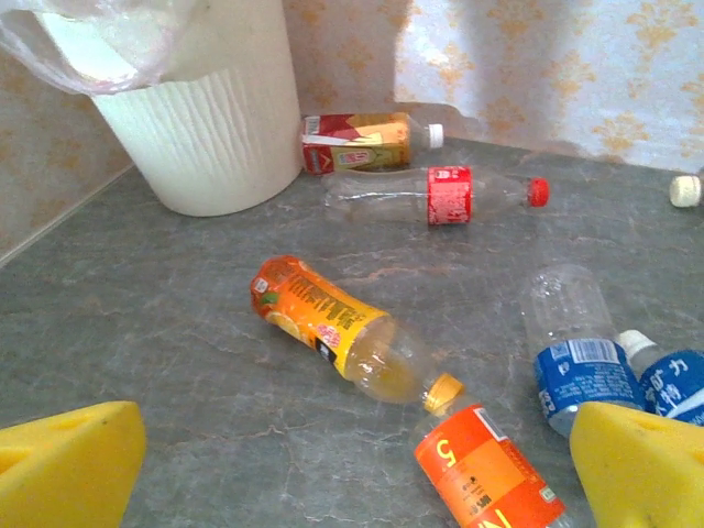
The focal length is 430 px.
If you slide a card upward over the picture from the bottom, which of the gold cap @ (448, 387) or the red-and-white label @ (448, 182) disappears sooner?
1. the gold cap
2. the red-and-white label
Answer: 1.
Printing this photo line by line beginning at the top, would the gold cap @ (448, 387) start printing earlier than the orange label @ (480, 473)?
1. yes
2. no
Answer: 1.
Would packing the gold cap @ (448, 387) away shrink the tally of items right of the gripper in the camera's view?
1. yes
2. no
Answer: 1.
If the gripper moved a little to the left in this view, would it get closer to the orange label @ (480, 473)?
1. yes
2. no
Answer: 2.
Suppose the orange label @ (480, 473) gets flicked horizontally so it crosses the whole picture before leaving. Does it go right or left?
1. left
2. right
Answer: 1.
